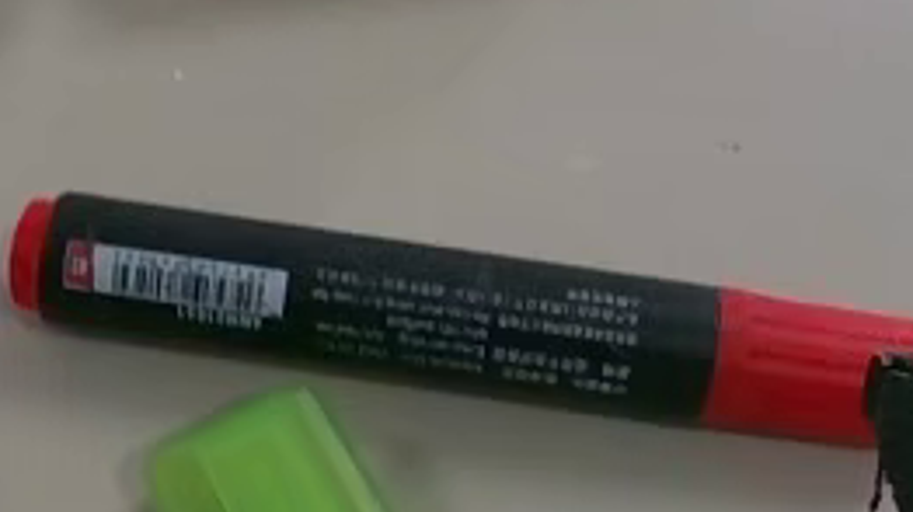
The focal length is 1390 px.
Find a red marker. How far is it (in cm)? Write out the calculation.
Position in the image: (590, 339)
Opposite edges: (471, 391), (490, 256)
Apparent size = sqrt((490 - 471)^2 + (391 - 256)^2) = 136 px
Real size: about 1.6 cm
Depth = focal length * real size / apparent size = 1390 * 1.6 / 136 = 16.4 cm
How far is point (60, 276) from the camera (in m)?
0.165
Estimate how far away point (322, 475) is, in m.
0.154
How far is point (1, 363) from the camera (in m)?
0.172
